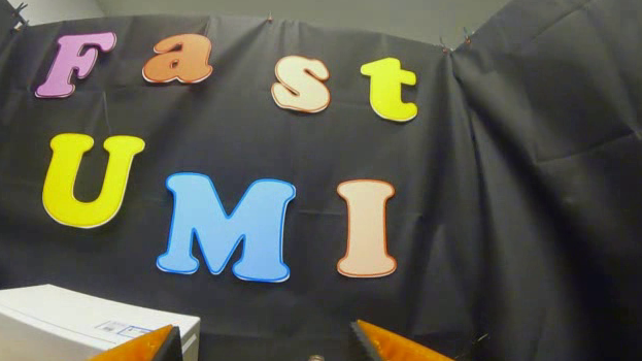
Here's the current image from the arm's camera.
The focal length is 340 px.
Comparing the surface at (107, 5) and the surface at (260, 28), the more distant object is the surface at (107, 5).
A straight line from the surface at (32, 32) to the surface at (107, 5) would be 1.57m long.
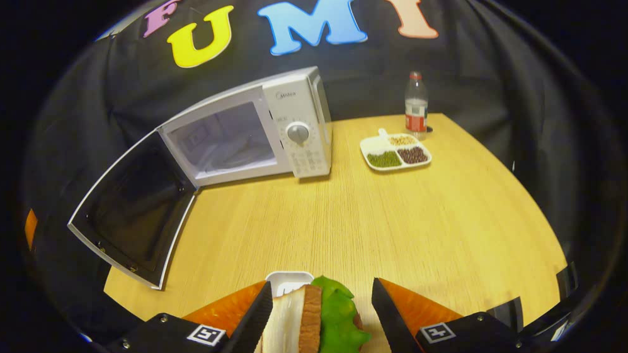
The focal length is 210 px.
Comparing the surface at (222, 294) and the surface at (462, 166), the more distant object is the surface at (462, 166).
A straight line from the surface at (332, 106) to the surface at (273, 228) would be 0.56m long.
